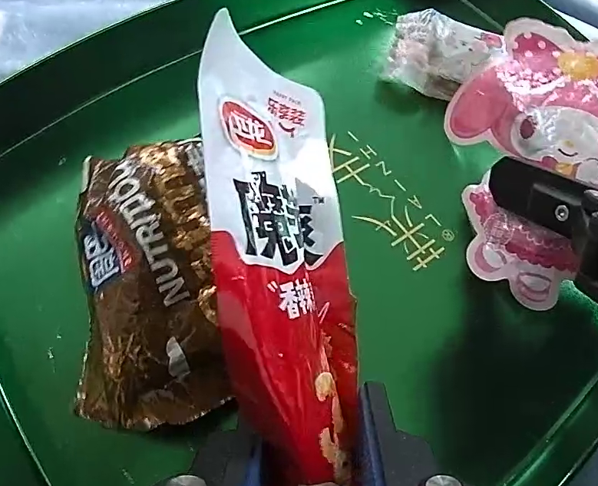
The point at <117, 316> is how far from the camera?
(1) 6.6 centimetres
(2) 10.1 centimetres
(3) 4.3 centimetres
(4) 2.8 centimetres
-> 2
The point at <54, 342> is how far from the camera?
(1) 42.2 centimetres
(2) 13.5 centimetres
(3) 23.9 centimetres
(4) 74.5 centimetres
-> 2
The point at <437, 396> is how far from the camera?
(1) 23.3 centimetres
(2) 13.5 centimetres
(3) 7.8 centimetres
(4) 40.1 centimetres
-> 2
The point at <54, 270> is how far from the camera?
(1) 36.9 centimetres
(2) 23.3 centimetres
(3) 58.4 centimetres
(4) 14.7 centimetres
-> 4
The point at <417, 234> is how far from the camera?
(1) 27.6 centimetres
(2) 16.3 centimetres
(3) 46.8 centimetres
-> 2
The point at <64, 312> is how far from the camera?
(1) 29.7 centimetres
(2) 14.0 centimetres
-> 2
